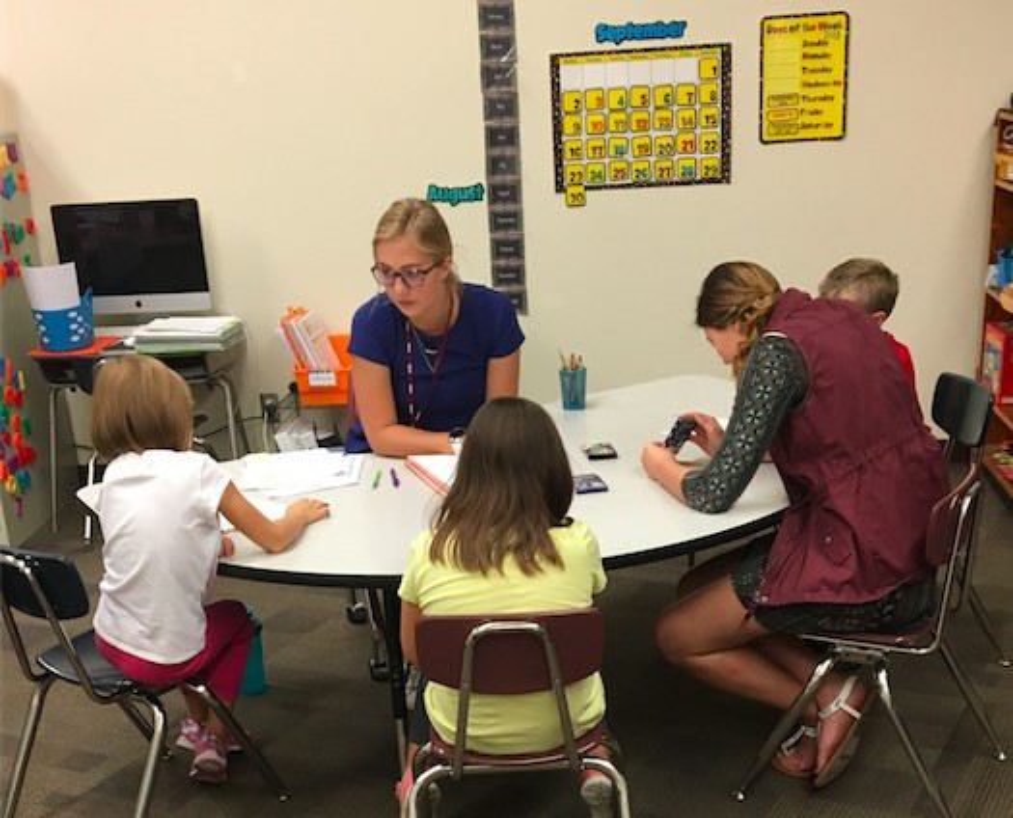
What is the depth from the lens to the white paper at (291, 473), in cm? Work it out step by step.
Opposite edges: (234, 480), (362, 469)
Real size parallel to the image plane ~ 30.1 cm
Size in pixels = sqrt((362 - 234)**2 + (480 - 469)**2) = 128 px
Focal length ~ 1090 px
Depth = focal length * real size / size in pixels = 1090 * 30.1 / 128 = 256.3 cm
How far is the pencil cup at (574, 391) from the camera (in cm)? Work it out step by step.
Opposite edges: (572, 369), (572, 410)
Real size parallel to the image plane ~ 11.2 cm
Size in pixels = 410 - 369 = 41 px
Depth = focal length * real size / size in pixels = 1090 * 11.2 / 41 = 297.8 cm
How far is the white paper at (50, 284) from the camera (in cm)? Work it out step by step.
Opposite edges: (24, 287), (79, 287)
Real size parallel to the image plane ~ 20.6 cm
Size in pixels = 79 - 24 = 55 px
Depth = focal length * real size / size in pixels = 1090 * 20.6 / 55 = 408.3 cm
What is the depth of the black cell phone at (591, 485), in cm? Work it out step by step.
Opposite edges: (574, 489), (608, 486)
Real size parallel to the image plane ~ 7.5 cm
Size in pixels = sqrt((608 - 574)**2 + (489 - 486)**2) = 34 px
Depth = focal length * real size / size in pixels = 1090 * 7.5 / 34 = 240.4 cm
